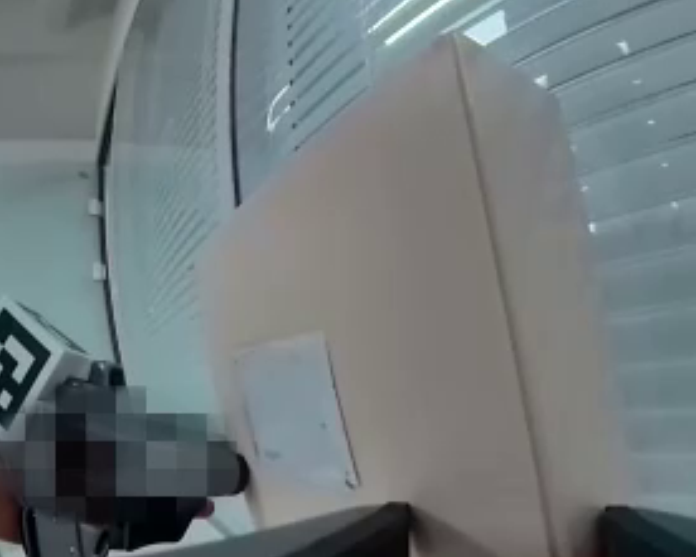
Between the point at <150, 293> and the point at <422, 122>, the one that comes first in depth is the point at <422, 122>.
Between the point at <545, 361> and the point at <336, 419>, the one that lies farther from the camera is the point at <336, 419>.
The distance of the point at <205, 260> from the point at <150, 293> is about 73.9 cm.
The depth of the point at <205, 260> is 17.8 cm.
